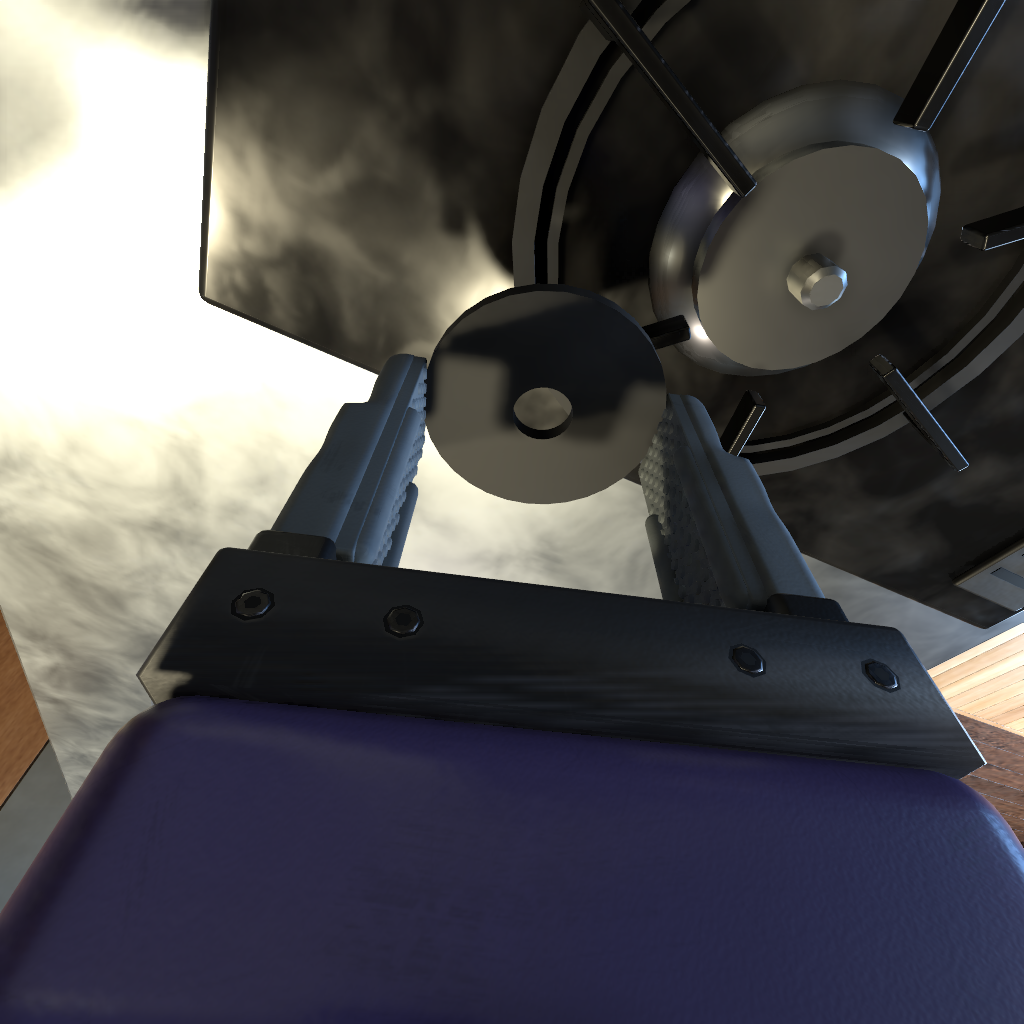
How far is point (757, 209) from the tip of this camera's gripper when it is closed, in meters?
0.10

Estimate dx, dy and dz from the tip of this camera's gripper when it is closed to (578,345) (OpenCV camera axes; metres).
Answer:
(0.009, -0.015, -0.020)

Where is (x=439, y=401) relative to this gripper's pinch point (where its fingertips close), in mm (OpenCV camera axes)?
(-28, -3, -7)

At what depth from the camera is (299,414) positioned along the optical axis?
0.27 m

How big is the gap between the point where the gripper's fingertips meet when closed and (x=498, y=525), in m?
0.17

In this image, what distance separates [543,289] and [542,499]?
2.59 inches

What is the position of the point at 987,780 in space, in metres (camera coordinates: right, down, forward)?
(2.306, 1.302, 2.494)

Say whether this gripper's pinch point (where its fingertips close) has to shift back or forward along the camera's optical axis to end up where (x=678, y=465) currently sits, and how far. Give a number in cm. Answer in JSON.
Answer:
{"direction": "back", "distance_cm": 3.0}

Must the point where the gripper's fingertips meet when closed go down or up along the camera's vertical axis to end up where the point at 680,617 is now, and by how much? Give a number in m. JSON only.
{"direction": "down", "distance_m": 0.042}

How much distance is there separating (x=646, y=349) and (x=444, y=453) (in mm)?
64

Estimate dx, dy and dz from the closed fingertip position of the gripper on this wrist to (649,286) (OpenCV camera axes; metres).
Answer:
(0.046, -0.061, 0.052)

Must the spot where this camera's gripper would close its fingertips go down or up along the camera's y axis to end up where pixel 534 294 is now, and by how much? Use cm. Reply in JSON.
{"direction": "up", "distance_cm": 2.4}

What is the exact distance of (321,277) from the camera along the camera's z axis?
20.7 centimetres

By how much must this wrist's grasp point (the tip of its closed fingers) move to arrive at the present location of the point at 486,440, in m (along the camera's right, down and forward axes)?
(-0.016, 0.006, 0.001)

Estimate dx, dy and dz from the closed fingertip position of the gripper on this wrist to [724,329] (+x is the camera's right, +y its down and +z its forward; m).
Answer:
(0.071, -0.040, 0.040)

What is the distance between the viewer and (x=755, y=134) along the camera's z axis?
0.16m

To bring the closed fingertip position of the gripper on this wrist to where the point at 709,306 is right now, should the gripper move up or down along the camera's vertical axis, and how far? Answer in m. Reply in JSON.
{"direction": "up", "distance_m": 0.047}

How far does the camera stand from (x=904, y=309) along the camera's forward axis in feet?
0.67

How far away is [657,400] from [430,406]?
6.3cm

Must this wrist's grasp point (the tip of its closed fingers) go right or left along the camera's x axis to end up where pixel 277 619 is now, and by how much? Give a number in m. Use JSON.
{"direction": "left", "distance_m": 0.036}
